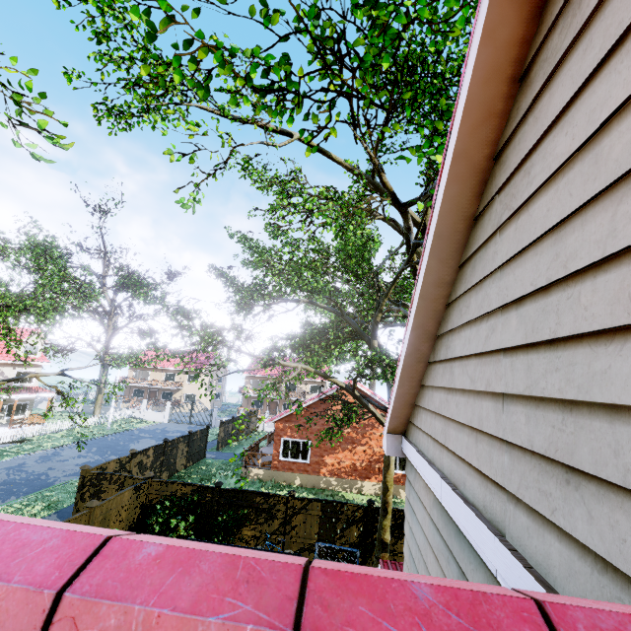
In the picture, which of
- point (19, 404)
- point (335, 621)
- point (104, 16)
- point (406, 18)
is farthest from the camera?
point (19, 404)

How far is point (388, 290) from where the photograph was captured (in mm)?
11398

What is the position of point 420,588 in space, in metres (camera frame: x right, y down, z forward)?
(0.24, 0.61, 0.71)

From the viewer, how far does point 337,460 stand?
20484 millimetres

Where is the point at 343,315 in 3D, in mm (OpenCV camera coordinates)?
(1187, -21, 13328)

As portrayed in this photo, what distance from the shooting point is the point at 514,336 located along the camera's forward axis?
169 cm

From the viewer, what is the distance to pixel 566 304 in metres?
1.30

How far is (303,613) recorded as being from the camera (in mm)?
652

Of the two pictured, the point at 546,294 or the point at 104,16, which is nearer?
the point at 546,294

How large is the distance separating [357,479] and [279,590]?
72.2 feet

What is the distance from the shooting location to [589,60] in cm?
124

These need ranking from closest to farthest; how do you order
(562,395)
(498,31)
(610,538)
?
(610,538) → (562,395) → (498,31)

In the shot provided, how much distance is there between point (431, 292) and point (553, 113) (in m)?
1.60

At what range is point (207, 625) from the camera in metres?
0.63

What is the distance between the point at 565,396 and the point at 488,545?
3.48ft

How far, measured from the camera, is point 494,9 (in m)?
1.63

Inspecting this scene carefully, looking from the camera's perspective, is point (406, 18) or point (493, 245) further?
point (406, 18)

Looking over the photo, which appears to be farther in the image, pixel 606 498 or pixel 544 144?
pixel 544 144

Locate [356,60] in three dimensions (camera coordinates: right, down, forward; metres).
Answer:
(0.71, -4.43, 5.48)

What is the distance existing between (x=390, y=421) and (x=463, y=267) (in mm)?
2693

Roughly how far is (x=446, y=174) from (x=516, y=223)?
71 cm

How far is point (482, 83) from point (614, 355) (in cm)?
168

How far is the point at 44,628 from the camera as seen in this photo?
0.65 meters
